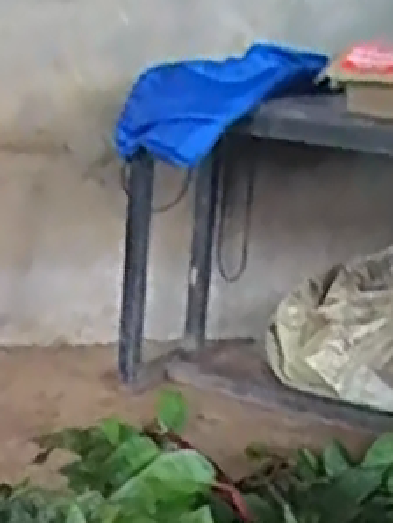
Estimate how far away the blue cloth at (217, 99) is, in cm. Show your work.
Edges: (124, 158), (287, 47)
True span ≈ 25.8 cm
Apparent span = √((287 − 124)² + (158 − 47)²) = 197 px
Focal length ≈ 1070 px
Distance from the camera = focal length × true span ÷ apparent span = 1070 × 25.8 ÷ 197 = 140.1 cm
